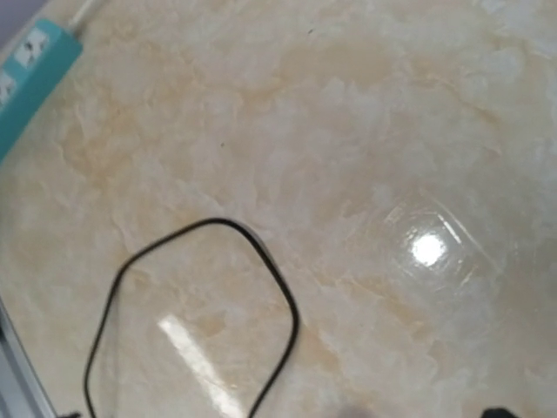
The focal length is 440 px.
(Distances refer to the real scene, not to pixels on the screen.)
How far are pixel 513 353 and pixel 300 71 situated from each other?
22.8cm

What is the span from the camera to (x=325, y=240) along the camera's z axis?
271 mm

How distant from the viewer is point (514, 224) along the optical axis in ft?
0.792

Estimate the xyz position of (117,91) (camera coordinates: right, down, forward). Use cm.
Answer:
(-13.1, -9.8, 35.2)

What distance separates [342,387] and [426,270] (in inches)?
3.27

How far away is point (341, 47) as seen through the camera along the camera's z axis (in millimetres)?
304

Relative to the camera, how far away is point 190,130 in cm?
32.0

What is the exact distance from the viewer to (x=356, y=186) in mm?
274

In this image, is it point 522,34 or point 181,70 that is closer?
point 522,34

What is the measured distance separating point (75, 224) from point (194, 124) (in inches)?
4.77

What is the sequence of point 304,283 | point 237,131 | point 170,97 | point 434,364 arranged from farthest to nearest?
point 170,97, point 237,131, point 304,283, point 434,364

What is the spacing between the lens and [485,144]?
25.8 cm

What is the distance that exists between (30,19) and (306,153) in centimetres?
39.4

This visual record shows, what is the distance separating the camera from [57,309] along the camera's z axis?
12.28 inches

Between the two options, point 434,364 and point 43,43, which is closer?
point 434,364

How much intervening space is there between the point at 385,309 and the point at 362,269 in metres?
0.027

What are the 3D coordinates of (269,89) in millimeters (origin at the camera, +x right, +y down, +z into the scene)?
(-3, -85, 311)

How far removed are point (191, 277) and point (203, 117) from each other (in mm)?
116

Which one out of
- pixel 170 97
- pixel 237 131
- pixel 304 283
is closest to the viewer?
pixel 304 283

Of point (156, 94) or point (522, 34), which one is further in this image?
point (156, 94)

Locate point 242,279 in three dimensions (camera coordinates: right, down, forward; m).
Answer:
(-0.020, 0.045, 0.279)

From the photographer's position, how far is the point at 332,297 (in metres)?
0.260

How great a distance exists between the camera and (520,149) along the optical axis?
0.823 feet
